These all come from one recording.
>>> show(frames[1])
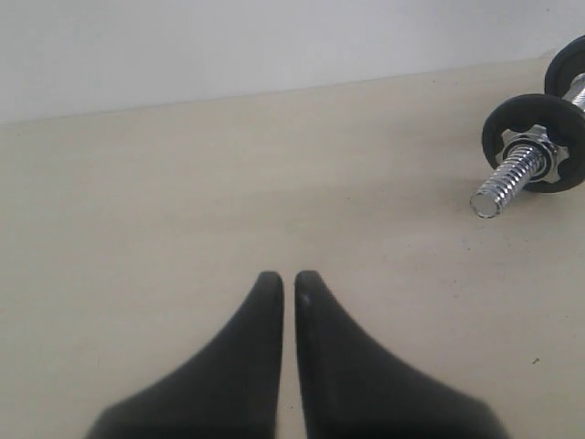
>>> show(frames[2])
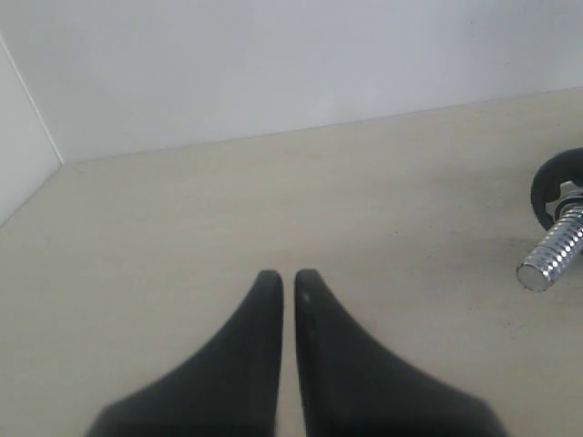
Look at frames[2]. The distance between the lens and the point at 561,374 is 28.5 cm.
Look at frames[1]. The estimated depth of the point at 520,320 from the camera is 26.7 cm.
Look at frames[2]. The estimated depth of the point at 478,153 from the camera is 51.9 cm.
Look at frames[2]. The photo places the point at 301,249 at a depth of 41.4 cm.
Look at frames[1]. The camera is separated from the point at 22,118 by 56.5 cm.
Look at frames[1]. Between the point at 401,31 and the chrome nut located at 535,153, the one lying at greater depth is the point at 401,31.
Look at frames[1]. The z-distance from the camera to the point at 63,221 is 39.7 cm.
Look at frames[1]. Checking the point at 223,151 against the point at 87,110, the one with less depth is the point at 223,151.
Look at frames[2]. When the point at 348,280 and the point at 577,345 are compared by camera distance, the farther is the point at 348,280.
